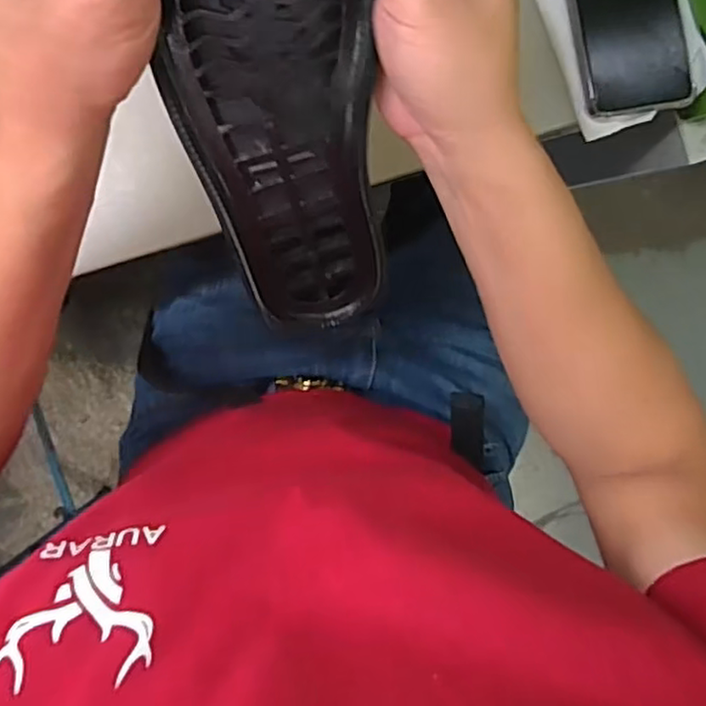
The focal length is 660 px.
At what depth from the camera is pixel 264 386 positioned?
538mm

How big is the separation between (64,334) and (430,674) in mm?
1046

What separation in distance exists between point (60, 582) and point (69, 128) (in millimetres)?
173

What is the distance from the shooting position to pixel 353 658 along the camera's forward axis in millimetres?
260

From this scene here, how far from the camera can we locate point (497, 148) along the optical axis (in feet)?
0.900

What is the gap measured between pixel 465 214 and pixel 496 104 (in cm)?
6.5

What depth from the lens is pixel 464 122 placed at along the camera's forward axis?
26.1 centimetres

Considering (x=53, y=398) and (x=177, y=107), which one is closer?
(x=177, y=107)

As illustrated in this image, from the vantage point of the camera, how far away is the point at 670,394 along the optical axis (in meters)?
0.361

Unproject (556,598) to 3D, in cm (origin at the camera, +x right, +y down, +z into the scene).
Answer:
(8.5, 9.8, 28.7)

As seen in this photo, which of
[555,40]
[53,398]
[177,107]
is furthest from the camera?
[53,398]

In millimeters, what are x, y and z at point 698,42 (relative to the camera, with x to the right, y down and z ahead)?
(238, -215, 417)

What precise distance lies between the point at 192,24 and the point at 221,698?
9.67 inches

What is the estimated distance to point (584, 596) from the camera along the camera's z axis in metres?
0.289

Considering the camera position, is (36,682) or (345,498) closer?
(36,682)

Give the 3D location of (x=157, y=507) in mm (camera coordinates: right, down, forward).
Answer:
(-88, 67, 317)

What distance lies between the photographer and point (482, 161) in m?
0.278

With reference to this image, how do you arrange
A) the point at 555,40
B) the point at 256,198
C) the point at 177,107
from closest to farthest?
1. the point at 177,107
2. the point at 256,198
3. the point at 555,40

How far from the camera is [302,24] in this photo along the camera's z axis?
0.837 feet

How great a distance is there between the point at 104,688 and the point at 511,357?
0.792 ft

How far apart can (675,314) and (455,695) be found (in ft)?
4.113

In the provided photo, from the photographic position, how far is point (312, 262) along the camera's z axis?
34.7 centimetres

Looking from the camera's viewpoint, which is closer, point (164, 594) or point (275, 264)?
point (164, 594)
